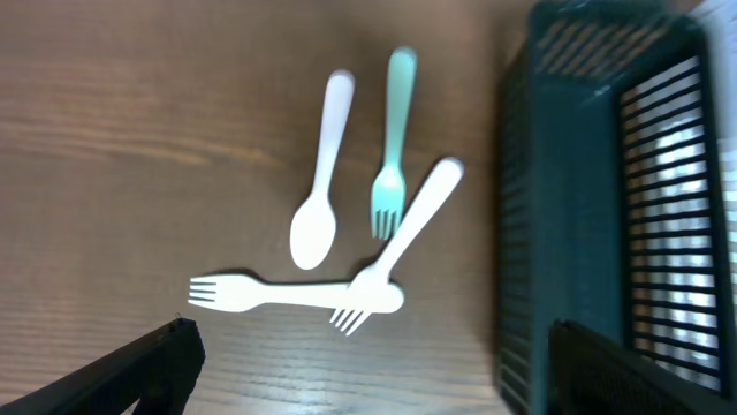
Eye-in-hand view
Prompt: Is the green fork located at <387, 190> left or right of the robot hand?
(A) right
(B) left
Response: A

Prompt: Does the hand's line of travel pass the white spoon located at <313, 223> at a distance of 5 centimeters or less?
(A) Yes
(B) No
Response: B

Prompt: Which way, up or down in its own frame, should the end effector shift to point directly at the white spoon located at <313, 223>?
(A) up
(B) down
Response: B

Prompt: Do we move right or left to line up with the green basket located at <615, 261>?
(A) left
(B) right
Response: B

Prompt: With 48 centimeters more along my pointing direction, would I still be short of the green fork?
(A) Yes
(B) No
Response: B

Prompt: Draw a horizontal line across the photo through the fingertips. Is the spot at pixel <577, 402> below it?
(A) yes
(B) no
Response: A

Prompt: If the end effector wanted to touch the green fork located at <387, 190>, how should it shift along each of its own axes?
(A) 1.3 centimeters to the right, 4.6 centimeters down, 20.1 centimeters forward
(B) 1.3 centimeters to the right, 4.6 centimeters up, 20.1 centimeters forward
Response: A

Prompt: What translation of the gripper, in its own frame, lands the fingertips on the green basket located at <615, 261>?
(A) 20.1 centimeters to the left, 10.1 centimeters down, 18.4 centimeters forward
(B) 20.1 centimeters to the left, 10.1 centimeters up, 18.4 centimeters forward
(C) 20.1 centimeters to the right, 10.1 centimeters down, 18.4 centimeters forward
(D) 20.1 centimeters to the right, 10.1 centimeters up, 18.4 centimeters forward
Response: C

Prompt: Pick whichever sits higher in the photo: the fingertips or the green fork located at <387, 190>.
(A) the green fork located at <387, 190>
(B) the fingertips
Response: A

